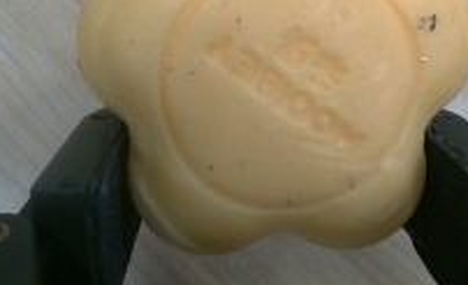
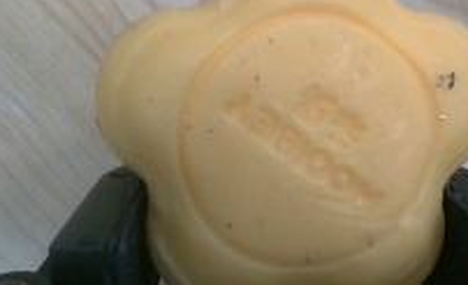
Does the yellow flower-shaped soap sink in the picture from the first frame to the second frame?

yes

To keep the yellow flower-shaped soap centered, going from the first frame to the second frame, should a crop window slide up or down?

down

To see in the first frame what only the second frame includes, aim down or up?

up

